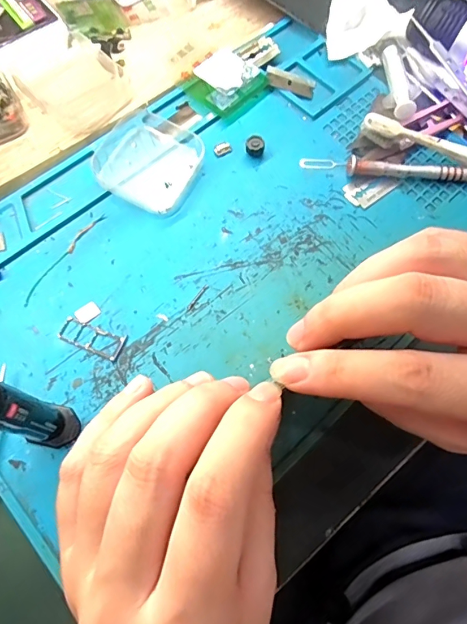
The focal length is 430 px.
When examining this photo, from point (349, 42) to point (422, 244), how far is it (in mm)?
267

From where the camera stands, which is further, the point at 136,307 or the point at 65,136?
the point at 65,136

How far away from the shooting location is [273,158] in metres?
0.313

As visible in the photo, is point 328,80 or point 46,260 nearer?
point 46,260

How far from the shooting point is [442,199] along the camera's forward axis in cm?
30.2

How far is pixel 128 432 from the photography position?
0.503ft

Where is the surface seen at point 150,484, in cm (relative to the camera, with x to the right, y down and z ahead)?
(-2.5, 5.2, 13.2)

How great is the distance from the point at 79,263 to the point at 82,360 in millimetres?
65

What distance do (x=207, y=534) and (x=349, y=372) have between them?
0.225 ft

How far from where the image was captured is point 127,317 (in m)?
0.266

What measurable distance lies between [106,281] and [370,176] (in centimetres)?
19.5

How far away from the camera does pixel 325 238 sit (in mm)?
289

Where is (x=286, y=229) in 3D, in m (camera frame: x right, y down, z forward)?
(0.036, -0.056, 0.291)

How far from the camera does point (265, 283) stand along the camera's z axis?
0.276 meters

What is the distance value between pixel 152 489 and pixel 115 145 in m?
0.251

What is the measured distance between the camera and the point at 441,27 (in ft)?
1.062

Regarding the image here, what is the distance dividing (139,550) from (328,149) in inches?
11.18

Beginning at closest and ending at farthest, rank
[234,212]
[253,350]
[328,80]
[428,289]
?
[428,289], [253,350], [234,212], [328,80]

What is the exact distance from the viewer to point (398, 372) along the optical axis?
0.469ft

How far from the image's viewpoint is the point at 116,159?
11.88 inches

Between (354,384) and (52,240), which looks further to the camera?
(52,240)

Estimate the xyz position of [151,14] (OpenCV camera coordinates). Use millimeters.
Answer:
(-71, -255, 372)

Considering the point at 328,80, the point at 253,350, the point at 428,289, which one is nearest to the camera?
the point at 428,289
